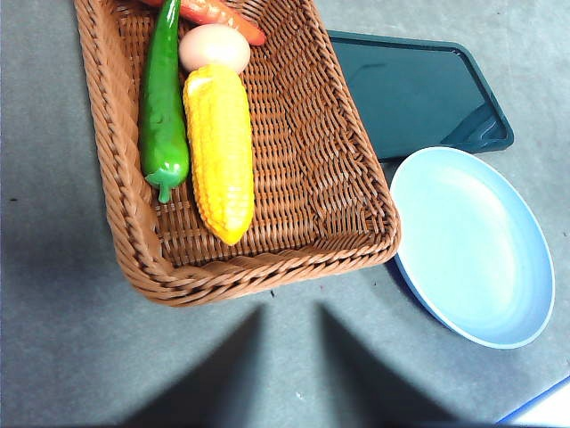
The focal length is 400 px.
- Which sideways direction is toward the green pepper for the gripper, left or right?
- left
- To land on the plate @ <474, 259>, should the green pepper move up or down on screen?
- down
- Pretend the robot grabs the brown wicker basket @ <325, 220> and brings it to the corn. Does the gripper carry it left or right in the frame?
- left
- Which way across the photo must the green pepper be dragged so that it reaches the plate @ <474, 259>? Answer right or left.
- right
